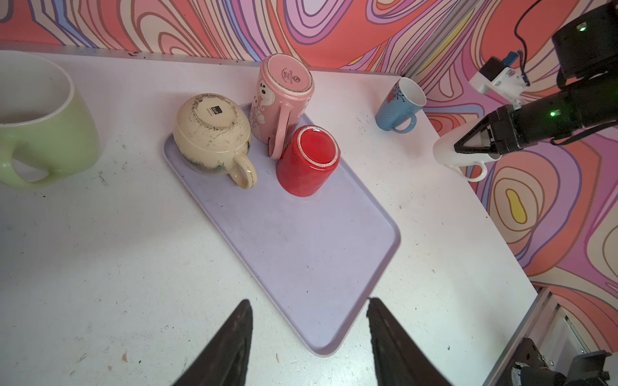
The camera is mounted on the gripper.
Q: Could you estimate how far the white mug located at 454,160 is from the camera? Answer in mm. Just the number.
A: 441
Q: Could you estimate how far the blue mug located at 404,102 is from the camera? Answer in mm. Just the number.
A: 484
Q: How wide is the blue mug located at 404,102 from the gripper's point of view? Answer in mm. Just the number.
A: 75
